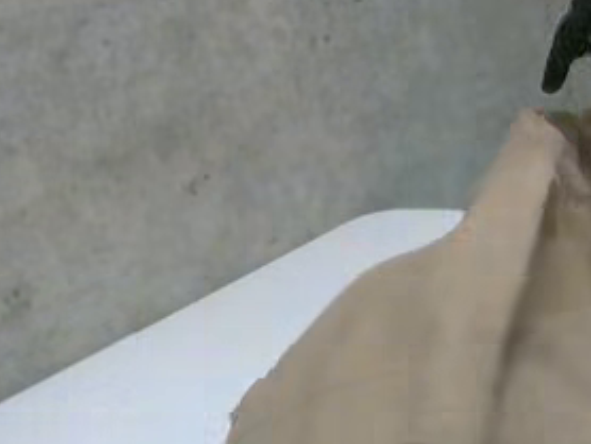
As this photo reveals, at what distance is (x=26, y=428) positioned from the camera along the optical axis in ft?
2.10

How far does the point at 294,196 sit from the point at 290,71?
137mm

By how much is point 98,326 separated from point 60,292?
5.0cm

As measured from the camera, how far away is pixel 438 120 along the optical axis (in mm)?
1085

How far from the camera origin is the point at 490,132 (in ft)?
3.83

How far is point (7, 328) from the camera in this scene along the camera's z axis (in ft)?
2.28

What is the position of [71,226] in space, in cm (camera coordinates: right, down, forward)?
(-19.6, 0.3, 73.0)

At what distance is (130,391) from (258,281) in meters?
0.21

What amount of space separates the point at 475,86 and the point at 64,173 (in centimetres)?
62.9

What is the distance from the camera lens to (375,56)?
100.0cm

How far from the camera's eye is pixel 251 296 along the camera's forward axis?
807mm

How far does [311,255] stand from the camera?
87.8 centimetres

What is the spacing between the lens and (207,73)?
2.708ft

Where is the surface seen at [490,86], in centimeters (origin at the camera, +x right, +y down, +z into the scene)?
(27.3, -19.2, 116.4)

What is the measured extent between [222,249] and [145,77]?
190mm

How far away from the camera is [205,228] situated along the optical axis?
2.722ft

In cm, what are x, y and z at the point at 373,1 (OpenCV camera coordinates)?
(9.4, -26.9, 99.5)
